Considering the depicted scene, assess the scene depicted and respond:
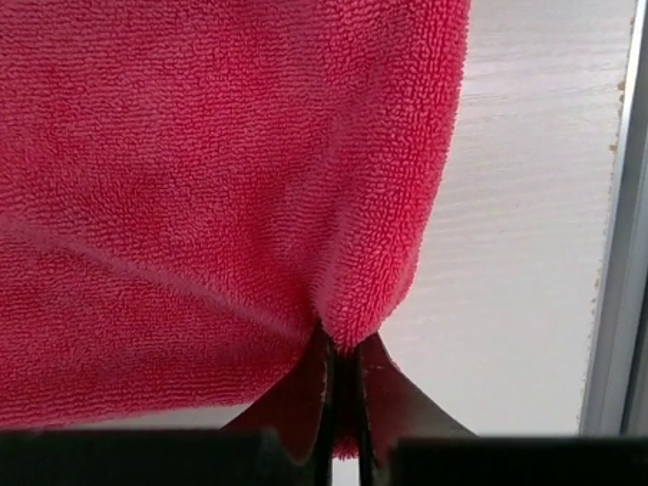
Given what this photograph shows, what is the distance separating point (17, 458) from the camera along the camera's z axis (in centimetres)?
3.5

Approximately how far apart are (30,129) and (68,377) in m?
0.065

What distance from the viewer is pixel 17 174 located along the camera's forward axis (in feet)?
0.440

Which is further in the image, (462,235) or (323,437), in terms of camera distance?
(462,235)

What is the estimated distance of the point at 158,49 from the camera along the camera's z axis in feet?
0.432

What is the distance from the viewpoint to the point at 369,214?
12.1cm

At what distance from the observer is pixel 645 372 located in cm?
21.4

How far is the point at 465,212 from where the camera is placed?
6.56 inches

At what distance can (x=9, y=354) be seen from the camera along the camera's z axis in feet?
0.482

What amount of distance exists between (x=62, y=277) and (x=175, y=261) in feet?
0.098

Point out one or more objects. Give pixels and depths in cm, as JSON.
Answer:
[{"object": "towel", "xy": [146, 136], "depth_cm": 13.5}]

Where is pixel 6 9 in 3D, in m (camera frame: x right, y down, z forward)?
(-0.069, -0.051, 0.126)

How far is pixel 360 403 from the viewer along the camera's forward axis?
0.092 metres

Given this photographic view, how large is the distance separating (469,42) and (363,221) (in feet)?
0.214

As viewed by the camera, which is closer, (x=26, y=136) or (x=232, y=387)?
(x=26, y=136)

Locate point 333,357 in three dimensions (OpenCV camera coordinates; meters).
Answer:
(0.002, 0.024, 0.120)

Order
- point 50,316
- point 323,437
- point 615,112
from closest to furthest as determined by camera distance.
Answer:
1. point 323,437
2. point 50,316
3. point 615,112

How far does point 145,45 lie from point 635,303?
19.1 cm
